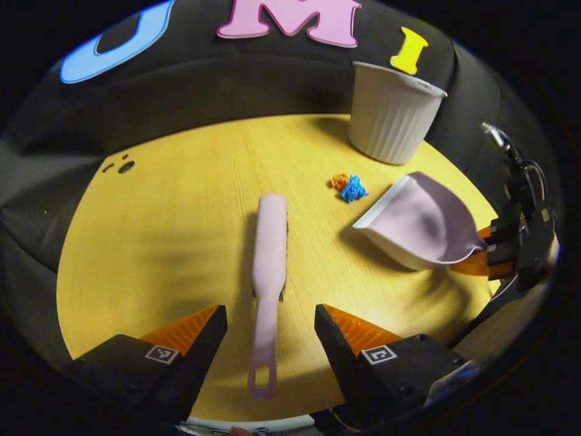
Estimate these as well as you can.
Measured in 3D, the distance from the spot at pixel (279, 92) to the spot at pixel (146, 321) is 23.9 inches.
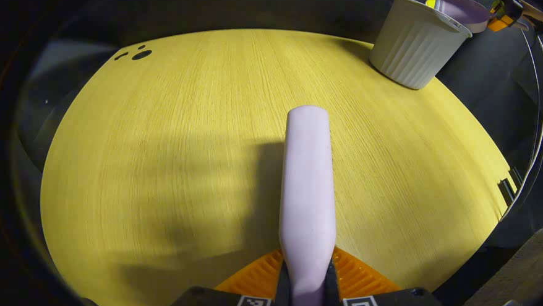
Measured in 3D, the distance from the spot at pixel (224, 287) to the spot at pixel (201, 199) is 4.4 inches.
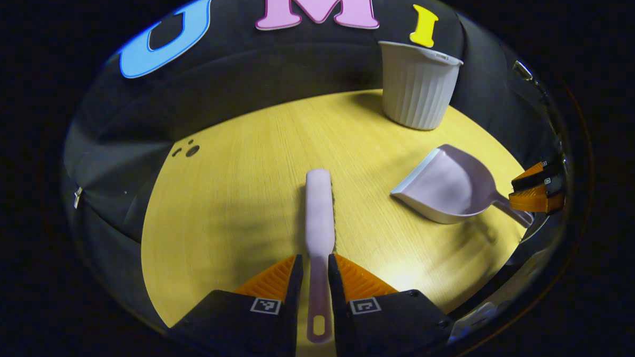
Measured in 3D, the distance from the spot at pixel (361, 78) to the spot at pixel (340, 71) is 3.2 inches.
